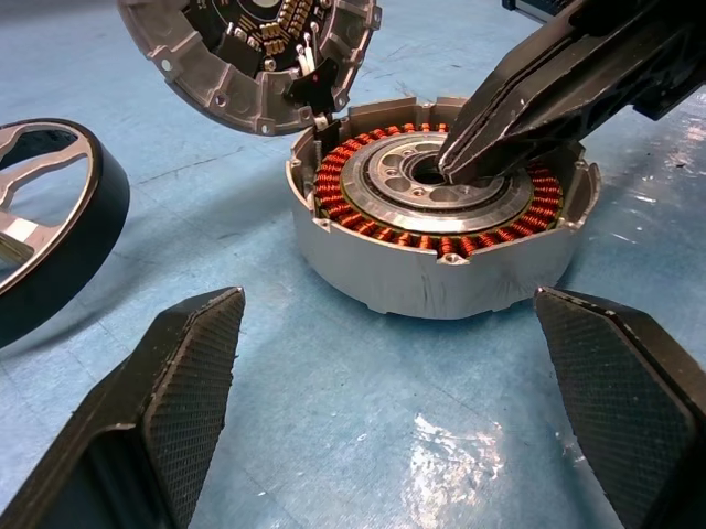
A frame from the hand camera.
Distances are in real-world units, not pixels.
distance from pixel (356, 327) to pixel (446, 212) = 4.2 cm.
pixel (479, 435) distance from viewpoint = 10.4 cm.
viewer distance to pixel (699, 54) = 11.9 cm.
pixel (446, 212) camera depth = 12.4 cm.
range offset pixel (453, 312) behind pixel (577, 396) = 3.0 cm.
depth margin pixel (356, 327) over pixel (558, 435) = 2.5 cm.
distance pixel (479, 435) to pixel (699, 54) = 12.1 cm.
